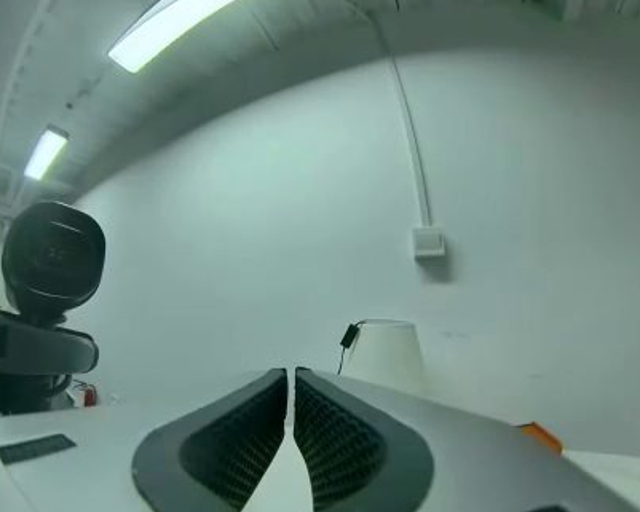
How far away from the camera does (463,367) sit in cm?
61.8

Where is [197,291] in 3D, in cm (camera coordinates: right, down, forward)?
(-56.7, 16.8, 102.6)

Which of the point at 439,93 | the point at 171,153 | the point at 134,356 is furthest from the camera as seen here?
the point at 171,153

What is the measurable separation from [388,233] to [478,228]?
10.85 inches

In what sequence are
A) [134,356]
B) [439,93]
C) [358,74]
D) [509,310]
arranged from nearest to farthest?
[509,310]
[439,93]
[358,74]
[134,356]

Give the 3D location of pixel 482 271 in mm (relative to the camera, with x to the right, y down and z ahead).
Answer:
(477, 49, 648)

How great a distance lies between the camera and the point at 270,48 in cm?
117.5

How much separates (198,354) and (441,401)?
3.154 ft

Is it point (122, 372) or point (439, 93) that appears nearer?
point (439, 93)

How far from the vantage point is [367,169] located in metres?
0.830

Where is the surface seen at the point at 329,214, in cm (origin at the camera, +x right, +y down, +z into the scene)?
(3.5, -14.8, 85.4)

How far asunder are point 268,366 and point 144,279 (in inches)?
37.79

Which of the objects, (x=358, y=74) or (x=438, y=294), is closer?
(x=438, y=294)

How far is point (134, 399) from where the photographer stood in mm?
1087

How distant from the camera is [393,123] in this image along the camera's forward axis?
0.826 m

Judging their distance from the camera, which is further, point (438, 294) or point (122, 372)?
point (122, 372)

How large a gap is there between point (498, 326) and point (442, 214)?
36.7 centimetres

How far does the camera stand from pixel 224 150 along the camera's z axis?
1133 millimetres

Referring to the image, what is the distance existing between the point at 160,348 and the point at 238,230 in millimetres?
775

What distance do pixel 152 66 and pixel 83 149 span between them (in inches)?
62.68

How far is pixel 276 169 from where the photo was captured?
3.205 feet

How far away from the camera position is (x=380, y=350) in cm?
55.1

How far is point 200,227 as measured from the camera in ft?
3.579
